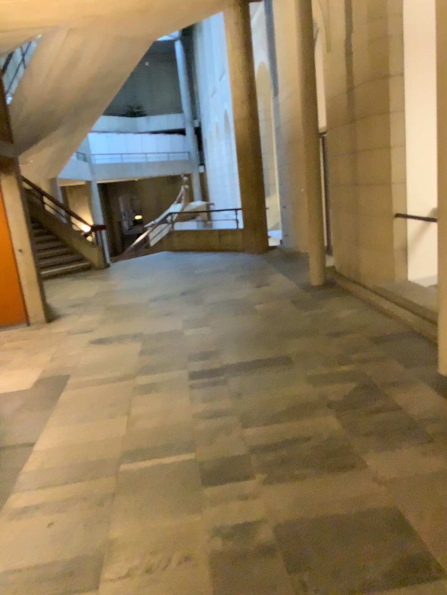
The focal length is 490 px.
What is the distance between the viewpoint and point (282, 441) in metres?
2.95

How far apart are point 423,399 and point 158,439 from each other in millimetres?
1780

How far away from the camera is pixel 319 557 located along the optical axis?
79.9 inches

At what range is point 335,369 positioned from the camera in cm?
394

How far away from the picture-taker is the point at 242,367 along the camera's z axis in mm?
4184

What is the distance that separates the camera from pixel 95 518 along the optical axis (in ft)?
7.99

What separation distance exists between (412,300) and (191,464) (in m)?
3.15

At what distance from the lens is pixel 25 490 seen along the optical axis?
275cm

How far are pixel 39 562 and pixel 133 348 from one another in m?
2.86

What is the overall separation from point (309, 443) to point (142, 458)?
1003mm

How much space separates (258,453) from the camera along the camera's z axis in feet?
9.37

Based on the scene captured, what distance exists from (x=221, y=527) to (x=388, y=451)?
106 cm

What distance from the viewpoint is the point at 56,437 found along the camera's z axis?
3.32 metres

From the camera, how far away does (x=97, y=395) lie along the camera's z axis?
3.92 meters

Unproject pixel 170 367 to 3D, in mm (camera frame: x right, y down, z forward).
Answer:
(-468, 681, 4367)

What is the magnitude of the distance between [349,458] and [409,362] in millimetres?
1497

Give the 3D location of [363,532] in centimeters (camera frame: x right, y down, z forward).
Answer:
(62, 106, 215)

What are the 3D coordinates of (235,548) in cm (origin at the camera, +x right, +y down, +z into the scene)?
(6, 112, 213)
